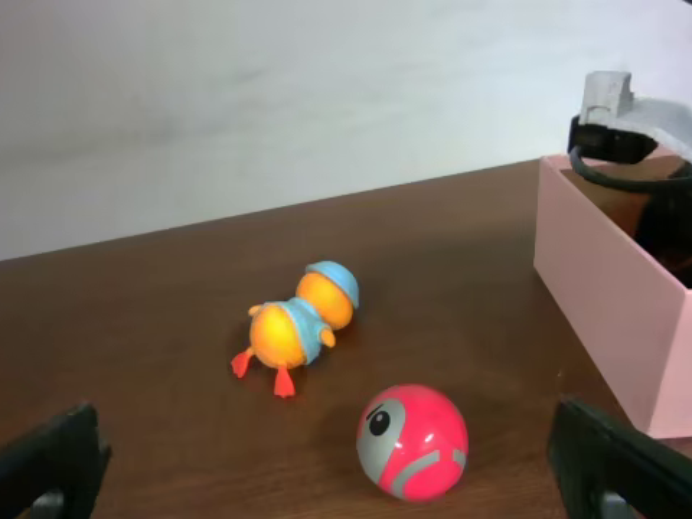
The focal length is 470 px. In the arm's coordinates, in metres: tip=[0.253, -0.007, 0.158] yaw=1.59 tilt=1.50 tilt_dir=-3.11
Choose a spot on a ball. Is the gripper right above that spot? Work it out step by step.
Ball: pixel (411, 437)
Spot straight below the gripper: below the picture
Gap right in the picture ≈ 0.020 m
Gap up in the picture ≈ 0.087 m
Picture right, in the arm's axes = (cos(yaw), sin(yaw)) = (cos(1.59), sin(1.59)) = (-0.019, 1.000)
Picture up, in the arm's axes = (-sin(yaw), cos(yaw)) = (-1.000, -0.019)
Move = gap right × picture right + gap up × picture up = 0.020 × (-0.019, 1.000) + 0.087 × (-1.000, -0.019) = (-0.087, 0.018) m
Target = tip + move = (0.253, -0.007) + (-0.087, 0.018) = (0.166, 0.011) m
Length of the move = √((-0.087)² + 0.018²) = 0.089 m
Lined up (within 0.02 m)? 0.089 ≥ 0.02, so no
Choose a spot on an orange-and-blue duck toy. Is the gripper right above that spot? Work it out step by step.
Orange-and-blue duck toy: pixel (293, 325)
Spot straight below the gripper: below the picture
Gap right in the picture ≈ -0.049 m
Gap up in the picture ≈ 0.201 m
Picture right, in the arm's axes = (cos(yaw), sin(yaw)) = (cos(1.59), sin(1.59)) = (-0.019, 1.000)
Picture up, in the arm's axes = (-sin(yaw), cos(yaw)) = (-1.000, -0.019)
Move = gap right × picture right + gap up × picture up = -0.049 × (-0.019, 1.000) + 0.201 × (-1.000, -0.019) = (-0.200, -0.053) m
Target = tip + move = (0.253, -0.007) + (-0.200, -0.053) = (0.053, -0.060) m
Length of the move = √((-0.200)² + (-0.053)²) = 0.207 m
Lined up (within 0.02 m)? 0.207 ≥ 0.02, so no
